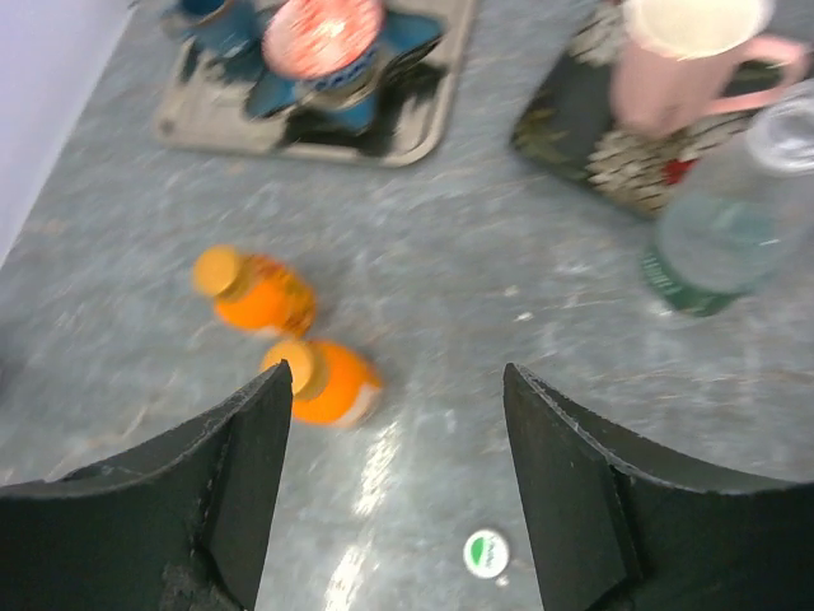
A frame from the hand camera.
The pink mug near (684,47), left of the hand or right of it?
In this image, the pink mug near (684,47) sits on the gripper's right.
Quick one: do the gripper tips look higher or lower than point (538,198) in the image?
In the image, the gripper tips appear lower than point (538,198).
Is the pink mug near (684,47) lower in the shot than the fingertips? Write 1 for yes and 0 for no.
0.
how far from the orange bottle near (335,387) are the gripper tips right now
Distance from the claw tips to the orange bottle near (335,387) is estimated at 20.9 centimetres.
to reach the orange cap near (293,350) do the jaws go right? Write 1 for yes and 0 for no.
0
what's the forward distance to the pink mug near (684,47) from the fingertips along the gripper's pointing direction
The remaining forward travel before the fingers are even with the pink mug near (684,47) is 26.3 centimetres.
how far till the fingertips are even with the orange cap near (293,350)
The axial distance from the jaws to the orange cap near (293,350) is 11.1 centimetres.
